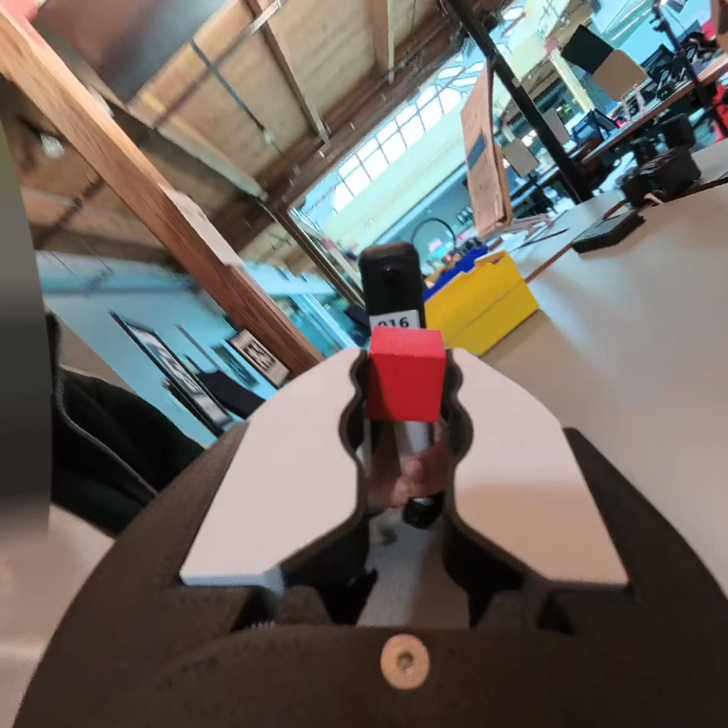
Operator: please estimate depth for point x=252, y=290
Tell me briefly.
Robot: Point x=252, y=290 appears at a camera distance of 2.04 metres.
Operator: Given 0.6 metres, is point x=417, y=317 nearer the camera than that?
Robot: yes
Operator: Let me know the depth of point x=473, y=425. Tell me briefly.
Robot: From the viewpoint of this photo, point x=473, y=425 is 0.09 metres away.
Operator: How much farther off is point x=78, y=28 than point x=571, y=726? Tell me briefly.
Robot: The distance from the camera to point x=78, y=28 exceeds that to point x=571, y=726 by 2.09 metres.
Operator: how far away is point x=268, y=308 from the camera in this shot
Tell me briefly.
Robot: The depth of point x=268, y=308 is 2.04 metres.
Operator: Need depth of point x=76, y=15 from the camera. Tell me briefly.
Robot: Seen from the camera, point x=76, y=15 lies at a depth of 2.12 metres.
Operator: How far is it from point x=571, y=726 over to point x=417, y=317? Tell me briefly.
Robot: A straight line from point x=571, y=726 to point x=417, y=317 would be 0.29 metres long.
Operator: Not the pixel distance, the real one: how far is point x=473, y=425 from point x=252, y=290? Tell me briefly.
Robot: Measured in 3D, the distance from point x=473, y=425 to point x=252, y=290 is 2.05 metres.
